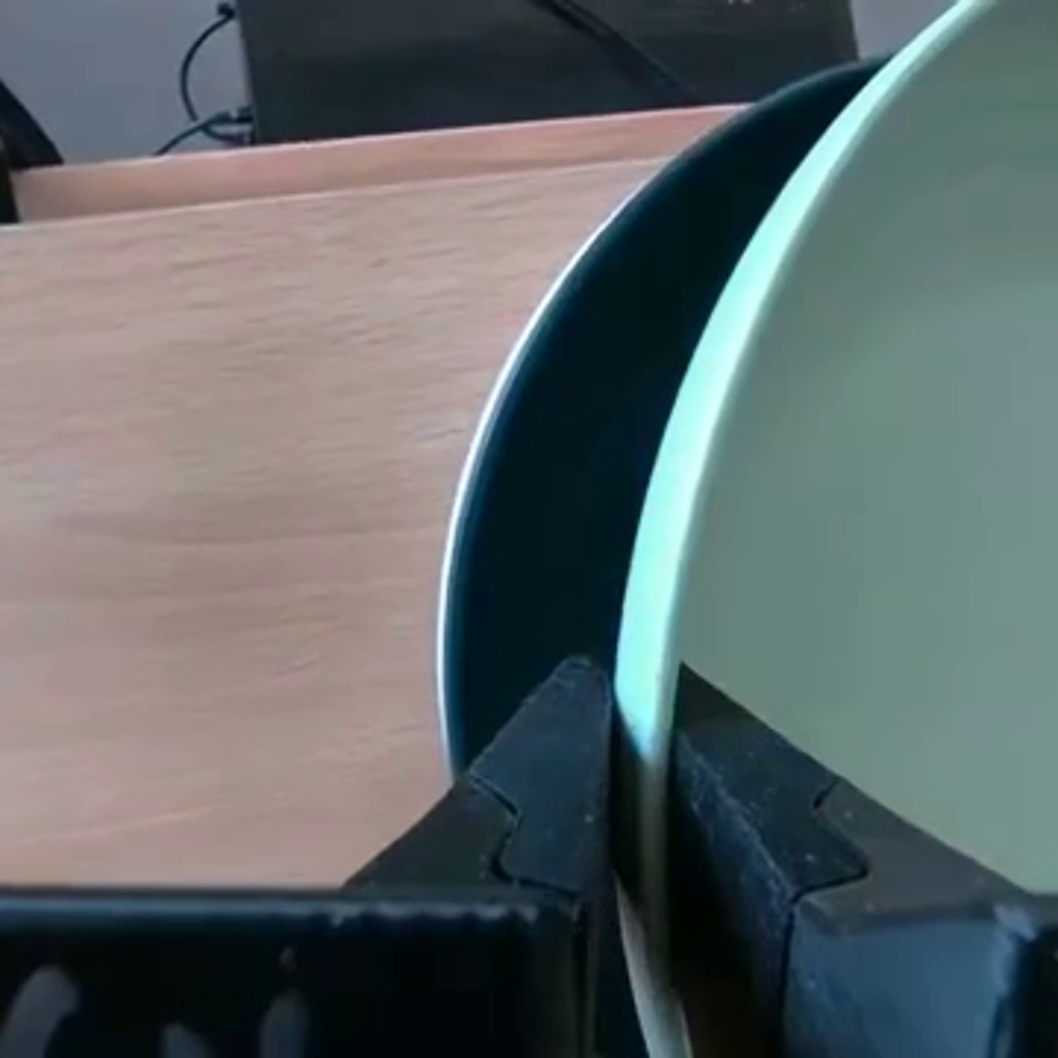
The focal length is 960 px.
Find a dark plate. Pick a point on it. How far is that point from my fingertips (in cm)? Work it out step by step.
Where the fingertips would meet: pixel (635, 703), depth ≈ 11.0 cm
Dark plate: pixel (562, 454), depth ≈ 14.1 cm
Ahead = object depth − fingertip depth = 14.1 − 11.0 = 3.1 cm
Right of the fingertips ≈ -0.8 cm
Down from the fingertips ≈ -3.1 cm
Distance = √(ahead² + right² + down²) = √(3.1² + (-0.8)² + (-3.1)²) = 4.5 cm
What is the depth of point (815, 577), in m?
0.125
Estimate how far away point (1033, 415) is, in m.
0.140
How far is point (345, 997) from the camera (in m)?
0.035
